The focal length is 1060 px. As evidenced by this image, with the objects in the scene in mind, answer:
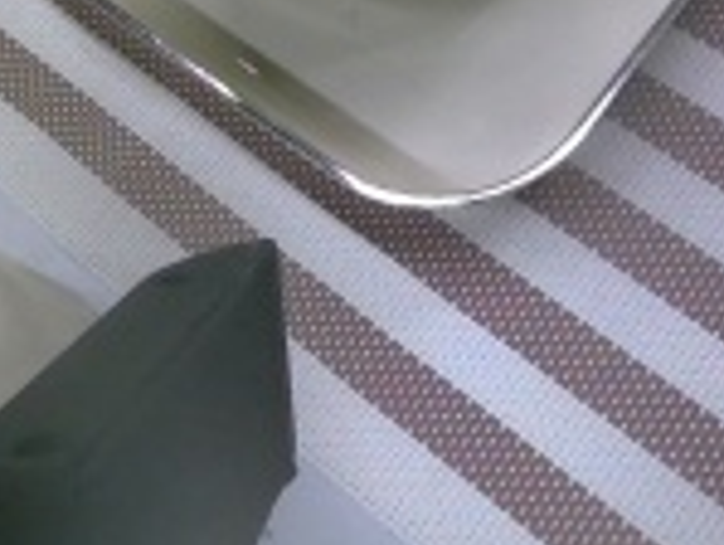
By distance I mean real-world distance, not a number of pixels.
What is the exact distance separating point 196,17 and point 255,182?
0.127ft

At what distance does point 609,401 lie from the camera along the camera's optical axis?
17.8 centimetres

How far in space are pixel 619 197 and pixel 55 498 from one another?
136 millimetres

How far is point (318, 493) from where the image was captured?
19.2cm

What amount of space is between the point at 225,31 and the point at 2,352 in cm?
8.3

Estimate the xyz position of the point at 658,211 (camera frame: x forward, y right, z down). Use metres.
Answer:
(0.185, 0.053, -0.011)

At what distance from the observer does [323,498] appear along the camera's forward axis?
0.19 meters

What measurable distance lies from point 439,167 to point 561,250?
28 millimetres

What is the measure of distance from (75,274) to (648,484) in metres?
0.12

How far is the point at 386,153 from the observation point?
7.92 inches

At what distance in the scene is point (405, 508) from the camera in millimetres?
186

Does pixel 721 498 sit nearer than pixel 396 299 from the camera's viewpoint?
Yes

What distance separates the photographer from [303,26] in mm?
217

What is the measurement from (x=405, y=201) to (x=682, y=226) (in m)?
0.05

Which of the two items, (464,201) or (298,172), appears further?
(298,172)

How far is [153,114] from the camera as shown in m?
0.23

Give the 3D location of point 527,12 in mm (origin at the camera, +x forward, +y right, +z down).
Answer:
(201, 32, -50)

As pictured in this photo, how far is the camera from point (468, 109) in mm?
200

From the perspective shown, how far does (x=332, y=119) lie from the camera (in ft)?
0.68

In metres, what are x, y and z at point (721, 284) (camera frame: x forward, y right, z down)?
(0.177, 0.063, 0.002)
